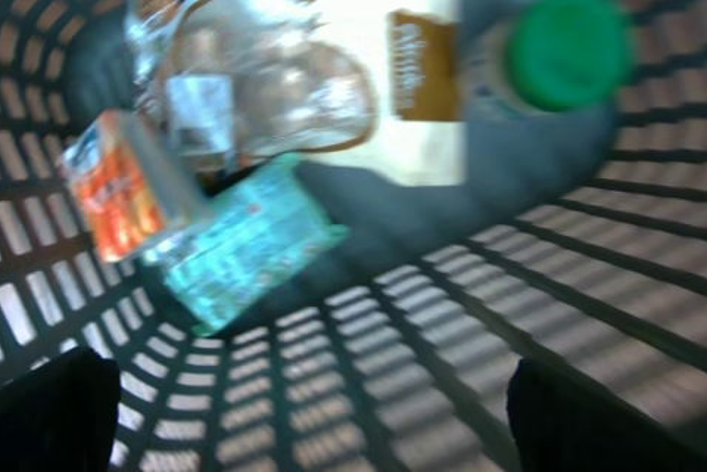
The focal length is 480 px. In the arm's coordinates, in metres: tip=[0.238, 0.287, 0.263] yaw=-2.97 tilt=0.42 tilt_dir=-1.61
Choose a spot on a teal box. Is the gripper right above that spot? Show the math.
Teal box: at (251, 242)
Going straight down, the gripper lands at: (277, 242)
Gap right in the picture ~ -0.017 m
Gap up in the picture ~ 0.000 m
Picture right, in the arm's axes = (cos(yaw), sin(yaw)) = (cos(-2.97), sin(-2.97)) = (-0.985, -0.171)
Picture up, in the arm's axes = (-sin(yaw), cos(yaw)) = (0.171, -0.985)
Move = gap right * picture right + gap up * picture up = -0.017 * (-0.985, -0.171) + 0.000 * (0.171, -0.985) = (0.017, 0.003) m
Goal = tip + move = (0.238, 0.287) + (0.017, 0.003) = (0.255, 0.290) m
Distance to move = sqrt(0.017**2 + 0.003**2) = 0.017 m
Lined up (within 0.02 m)? 0.017 < 0.02, so yes
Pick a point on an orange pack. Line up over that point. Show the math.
Orange pack: at (118, 193)
Going straight down, the gripper lands at: (277, 242)
Gap right in the picture ~ -0.089 m
Gap up in the picture ~ 0.033 m
Picture right, in the arm's axes = (cos(yaw), sin(yaw)) = (cos(-2.97), sin(-2.97)) = (-0.985, -0.171)
Picture up, in the arm's axes = (-sin(yaw), cos(yaw)) = (0.171, -0.985)
Move = gap right * picture right + gap up * picture up = -0.089 * (-0.985, -0.171) + 0.033 * (0.171, -0.985) = (0.093, -0.017) m
Goal = tip + move = (0.238, 0.287) + (0.093, -0.017) = (0.331, 0.270) m
Distance to move = sqrt(0.093**2 + (-0.017)**2) = 0.095 m
Lined up already (within 0.02 m)? 0.095 >= 0.02, so no
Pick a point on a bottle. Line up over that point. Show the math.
Bottle: at (551, 50)
Going straight down, the gripper lands at: (277, 242)
Gap right in the picture ~ 0.151 m
Gap up in the picture ~ 0.115 m
Picture right, in the arm's axes = (cos(yaw), sin(yaw)) = (cos(-2.97), sin(-2.97)) = (-0.985, -0.171)
Picture up, in the arm's axes = (-sin(yaw), cos(yaw)) = (0.171, -0.985)
Move = gap right * picture right + gap up * picture up = 0.151 * (-0.985, -0.171) + 0.115 * (0.171, -0.985) = (-0.129, -0.139) m
Goal = tip + move = (0.238, 0.287) + (-0.129, -0.139) = (0.109, 0.148) m
Distance to move = sqrt((-0.129)**2 + (-0.139)**2) = 0.190 m
Lined up already (within 0.02 m)? 0.190 >= 0.02, so no
